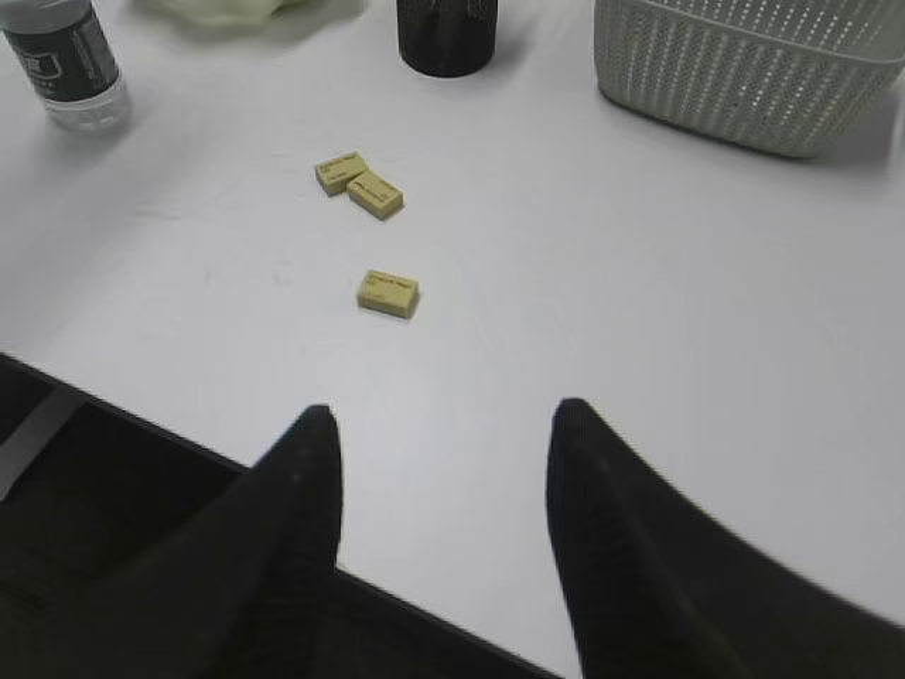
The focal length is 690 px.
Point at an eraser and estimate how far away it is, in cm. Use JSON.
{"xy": [385, 293], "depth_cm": 38.5}
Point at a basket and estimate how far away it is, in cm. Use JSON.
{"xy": [774, 77], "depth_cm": 42.0}
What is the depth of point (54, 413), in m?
1.029
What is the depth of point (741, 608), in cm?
6.4
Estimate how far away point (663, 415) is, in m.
0.355
